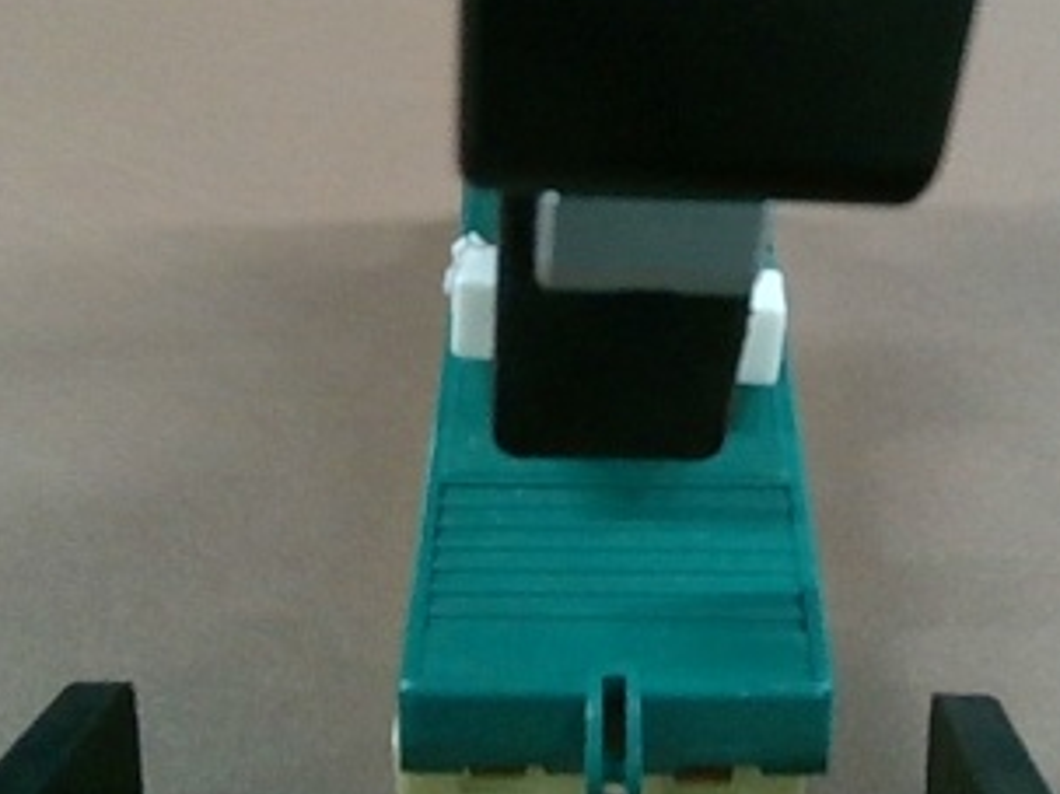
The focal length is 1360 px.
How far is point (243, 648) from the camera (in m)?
0.168
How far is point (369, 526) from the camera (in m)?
0.184
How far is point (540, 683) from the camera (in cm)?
13.1
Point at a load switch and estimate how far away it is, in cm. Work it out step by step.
Pixel: (613, 610)
Opposite edges: (422, 511), (816, 547)
Size in the image = sqrt((816 - 422)^2 + (547 - 511)^2) = 396 px
Actual size ≈ 4.2 cm
Depth = focal length * actual size / size in the image = 1360 * 4.2 / 396 = 14.4 cm
